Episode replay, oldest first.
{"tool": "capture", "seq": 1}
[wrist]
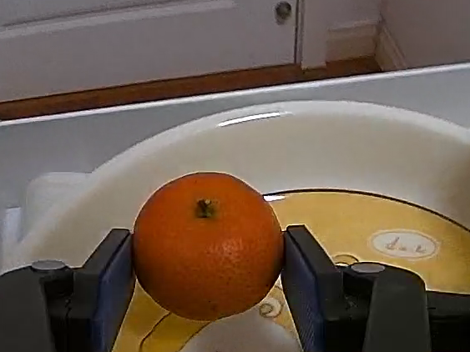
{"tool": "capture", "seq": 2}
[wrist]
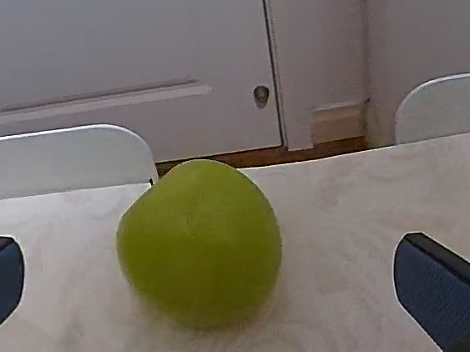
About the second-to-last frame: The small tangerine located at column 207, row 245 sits thirteen centimetres from the camera.
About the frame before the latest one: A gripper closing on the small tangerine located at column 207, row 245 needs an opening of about three centimetres.
